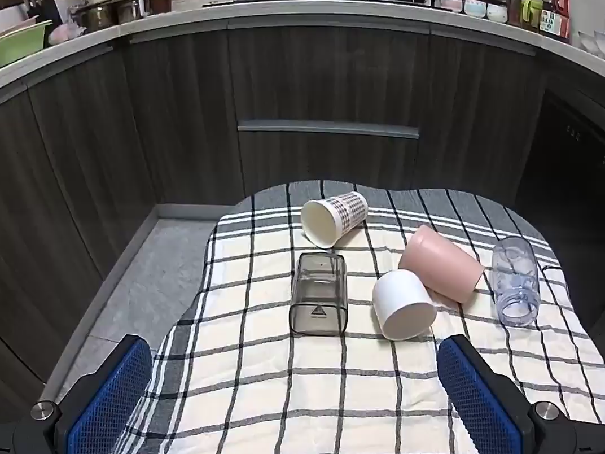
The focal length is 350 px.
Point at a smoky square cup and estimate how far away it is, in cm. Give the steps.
Pixel: (318, 302)
Endpoints: (318, 250), (318, 335)
Span in pixels = 335 - 250 = 85 px
Physical span ≈ 11.0 cm
Distance from the camera = focal length × physical span / span in pixels = 350 × 11.0 / 85 = 45.3 cm
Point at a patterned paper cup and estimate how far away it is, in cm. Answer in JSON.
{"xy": [333, 218], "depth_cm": 49.3}
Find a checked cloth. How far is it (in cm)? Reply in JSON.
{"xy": [298, 449], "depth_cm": 29.7}
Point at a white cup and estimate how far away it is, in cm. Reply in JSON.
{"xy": [404, 312], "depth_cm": 36.5}
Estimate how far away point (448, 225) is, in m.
0.565
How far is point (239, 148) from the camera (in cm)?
115.4
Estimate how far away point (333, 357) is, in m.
0.383
